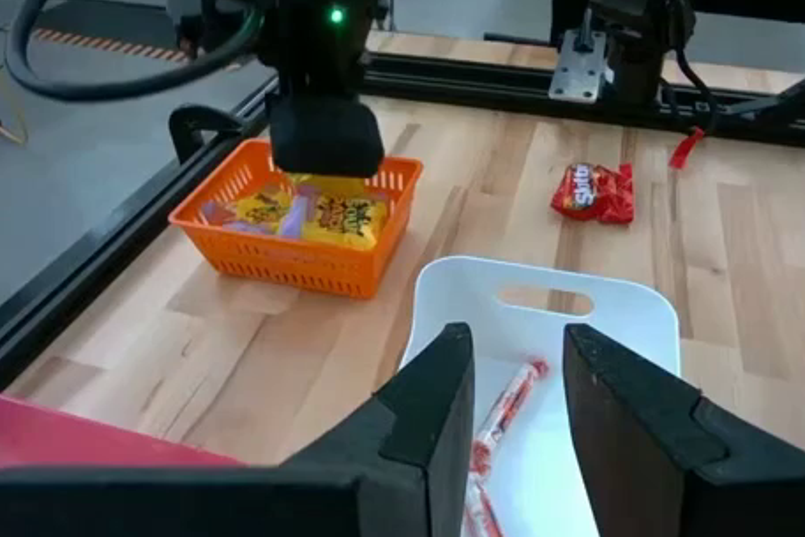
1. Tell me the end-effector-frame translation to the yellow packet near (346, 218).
Left 3.9 inches, down 2.6 inches and forward 11.9 inches.
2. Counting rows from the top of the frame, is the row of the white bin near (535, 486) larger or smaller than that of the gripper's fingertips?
Larger.
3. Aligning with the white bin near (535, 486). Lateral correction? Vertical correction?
Right 1.0 inches and down 6.5 inches.
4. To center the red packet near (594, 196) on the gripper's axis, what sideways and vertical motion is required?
Right 3.6 inches and down 2.6 inches.
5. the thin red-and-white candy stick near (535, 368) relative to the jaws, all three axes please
Right 1.2 inches, down 5.3 inches and forward 8.2 inches.
